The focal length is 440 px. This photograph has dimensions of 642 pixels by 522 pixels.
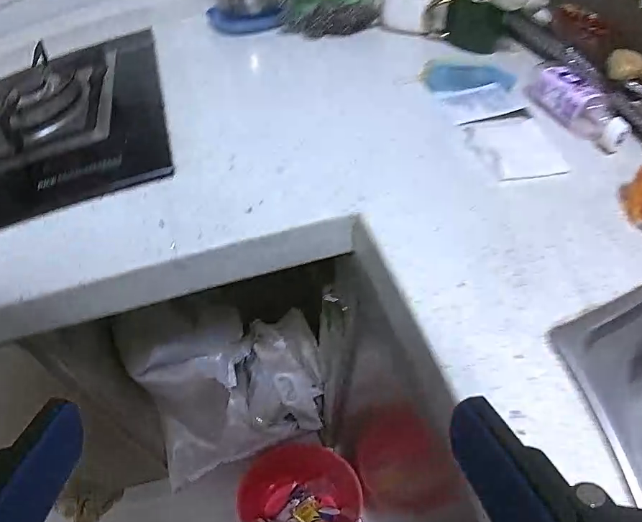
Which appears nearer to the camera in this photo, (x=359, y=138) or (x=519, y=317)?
(x=519, y=317)

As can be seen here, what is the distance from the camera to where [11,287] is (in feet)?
0.918

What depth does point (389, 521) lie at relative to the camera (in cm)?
55.0

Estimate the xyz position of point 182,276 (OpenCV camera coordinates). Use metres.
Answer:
(-0.107, 0.012, 0.324)

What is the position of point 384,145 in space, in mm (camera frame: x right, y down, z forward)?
(61, -106, 390)

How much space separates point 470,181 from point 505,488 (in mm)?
321

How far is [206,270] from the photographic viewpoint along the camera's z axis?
328 millimetres

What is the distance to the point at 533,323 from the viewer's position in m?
0.269

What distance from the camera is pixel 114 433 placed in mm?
579

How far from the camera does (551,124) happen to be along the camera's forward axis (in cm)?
43.4

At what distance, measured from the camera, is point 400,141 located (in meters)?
0.397

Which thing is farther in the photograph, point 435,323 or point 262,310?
point 262,310

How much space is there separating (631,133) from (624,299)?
1.010 feet

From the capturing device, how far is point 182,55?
0.531m

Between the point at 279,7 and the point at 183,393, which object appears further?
the point at 183,393

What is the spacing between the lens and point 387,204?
34.0 centimetres

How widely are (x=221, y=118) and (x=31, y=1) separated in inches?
18.44

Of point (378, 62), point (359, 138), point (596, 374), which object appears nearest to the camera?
point (596, 374)

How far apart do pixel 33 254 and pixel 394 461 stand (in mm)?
428

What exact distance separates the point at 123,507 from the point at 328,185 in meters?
0.928

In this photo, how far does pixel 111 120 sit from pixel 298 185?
0.232 meters

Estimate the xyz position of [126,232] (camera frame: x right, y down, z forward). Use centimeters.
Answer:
(-15.3, -2.3, 31.9)

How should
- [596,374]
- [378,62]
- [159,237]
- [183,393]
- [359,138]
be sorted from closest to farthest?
[596,374]
[159,237]
[359,138]
[378,62]
[183,393]
